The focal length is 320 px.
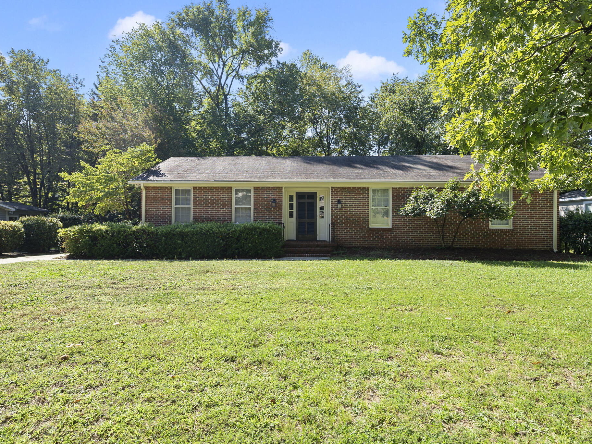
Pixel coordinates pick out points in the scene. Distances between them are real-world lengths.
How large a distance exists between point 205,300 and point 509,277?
21.0ft

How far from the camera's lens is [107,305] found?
4.84 meters

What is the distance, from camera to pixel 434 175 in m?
12.9

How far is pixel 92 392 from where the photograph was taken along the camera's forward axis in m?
2.54

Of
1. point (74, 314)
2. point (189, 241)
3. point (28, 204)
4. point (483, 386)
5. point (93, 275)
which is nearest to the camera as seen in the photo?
point (483, 386)

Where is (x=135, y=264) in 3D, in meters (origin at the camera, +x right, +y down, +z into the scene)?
(-4.48, 1.19, 8.88)

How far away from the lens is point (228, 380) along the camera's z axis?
2.72m

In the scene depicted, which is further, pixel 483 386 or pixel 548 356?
pixel 548 356

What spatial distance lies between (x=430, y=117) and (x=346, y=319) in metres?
24.4

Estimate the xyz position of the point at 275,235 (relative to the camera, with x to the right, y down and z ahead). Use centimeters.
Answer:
(-72, 47, 1094)

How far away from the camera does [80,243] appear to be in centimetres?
1049

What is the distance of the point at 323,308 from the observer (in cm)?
468

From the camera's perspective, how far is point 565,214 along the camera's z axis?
1329 centimetres

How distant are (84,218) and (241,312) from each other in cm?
2134

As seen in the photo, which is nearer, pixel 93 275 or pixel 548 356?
pixel 548 356

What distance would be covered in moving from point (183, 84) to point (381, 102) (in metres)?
17.2

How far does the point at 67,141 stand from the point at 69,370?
29949mm

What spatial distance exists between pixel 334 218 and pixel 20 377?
1084 cm

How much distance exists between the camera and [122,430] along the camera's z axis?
2131 mm

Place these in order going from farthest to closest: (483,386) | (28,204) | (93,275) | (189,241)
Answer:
(28,204)
(189,241)
(93,275)
(483,386)

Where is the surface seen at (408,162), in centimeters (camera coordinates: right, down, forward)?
(514, -271, 1483)

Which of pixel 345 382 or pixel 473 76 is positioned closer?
pixel 345 382

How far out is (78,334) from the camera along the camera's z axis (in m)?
3.69
